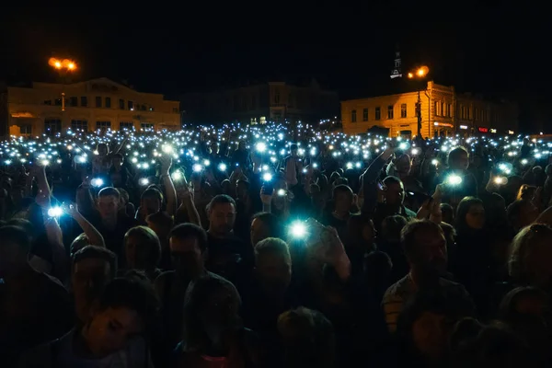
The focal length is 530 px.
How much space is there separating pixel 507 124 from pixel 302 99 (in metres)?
26.9

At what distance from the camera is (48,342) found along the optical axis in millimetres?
2740

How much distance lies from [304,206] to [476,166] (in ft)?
13.4

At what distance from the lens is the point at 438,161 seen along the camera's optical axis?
11992 mm

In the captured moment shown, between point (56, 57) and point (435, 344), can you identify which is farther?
point (56, 57)

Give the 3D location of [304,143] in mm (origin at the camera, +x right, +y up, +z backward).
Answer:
(1361, 1986, -25797)

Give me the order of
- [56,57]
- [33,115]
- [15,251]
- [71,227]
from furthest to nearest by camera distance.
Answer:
[33,115]
[56,57]
[71,227]
[15,251]

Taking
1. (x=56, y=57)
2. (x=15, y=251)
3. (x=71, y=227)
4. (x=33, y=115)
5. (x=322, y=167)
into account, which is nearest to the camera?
(x=15, y=251)

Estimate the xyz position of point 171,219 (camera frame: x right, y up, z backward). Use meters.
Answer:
(-1.00, -0.34, -5.09)

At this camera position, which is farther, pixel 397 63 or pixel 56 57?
pixel 397 63

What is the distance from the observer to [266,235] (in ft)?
15.4

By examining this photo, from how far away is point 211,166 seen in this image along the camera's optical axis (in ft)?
40.0

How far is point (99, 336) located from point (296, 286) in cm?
162

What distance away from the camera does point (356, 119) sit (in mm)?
60094

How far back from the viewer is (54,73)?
55.2 m

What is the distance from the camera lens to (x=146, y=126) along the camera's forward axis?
184ft

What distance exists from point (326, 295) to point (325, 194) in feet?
13.2

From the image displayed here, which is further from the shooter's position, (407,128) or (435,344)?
(407,128)

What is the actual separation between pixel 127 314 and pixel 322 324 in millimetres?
962

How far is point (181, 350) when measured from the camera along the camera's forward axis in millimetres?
2770

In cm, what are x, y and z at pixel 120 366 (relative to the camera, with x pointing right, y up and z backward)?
(-73, -87, -252)

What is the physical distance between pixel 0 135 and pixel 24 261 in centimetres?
4987

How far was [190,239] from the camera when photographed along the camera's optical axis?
3723 mm
